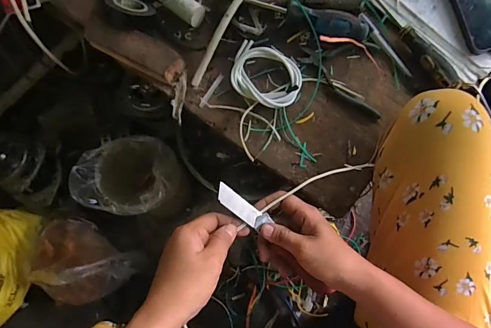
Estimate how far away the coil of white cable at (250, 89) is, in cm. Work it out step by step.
Edges: (233, 65), (301, 87)
Physical size ≈ 9.9 cm
Apparent size = sqrt((301 - 233)^2 + (87 - 65)^2) = 71 px
Focal length ≈ 340 px
Depth = focal length * physical size / apparent size = 340 * 9.9 / 71 = 47.4 cm
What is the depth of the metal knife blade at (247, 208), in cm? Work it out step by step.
Edges: (218, 185), (272, 223)
Physical size ≈ 7.1 cm
Apparent size = sqrt((272 - 218)^2 + (223 - 185)^2) = 66 px
Depth = focal length * physical size / apparent size = 340 * 7.1 / 66 = 36.6 cm
